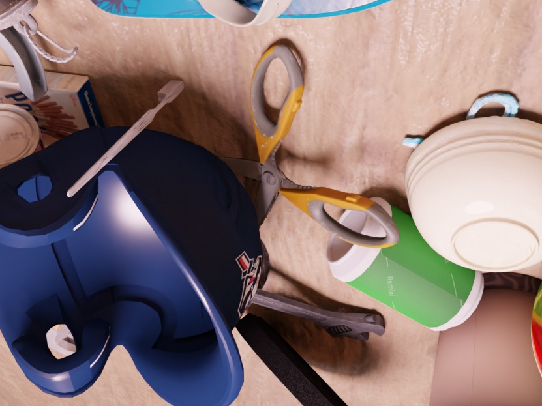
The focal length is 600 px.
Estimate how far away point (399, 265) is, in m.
0.539
